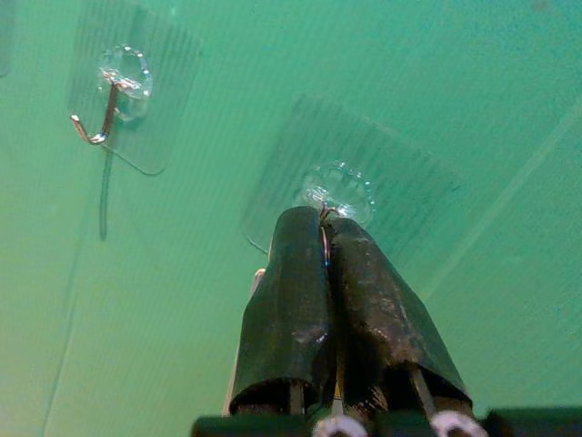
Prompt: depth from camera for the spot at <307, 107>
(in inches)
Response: Approx. 4.6 inches.

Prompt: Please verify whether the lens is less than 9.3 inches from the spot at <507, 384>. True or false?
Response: True.

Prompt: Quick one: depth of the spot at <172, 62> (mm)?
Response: Approx. 134 millimetres.

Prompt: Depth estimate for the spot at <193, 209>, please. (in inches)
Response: Approx. 5.9 inches.

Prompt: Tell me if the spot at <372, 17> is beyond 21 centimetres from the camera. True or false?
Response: False.

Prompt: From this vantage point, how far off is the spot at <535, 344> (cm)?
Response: Approx. 11.2 centimetres.

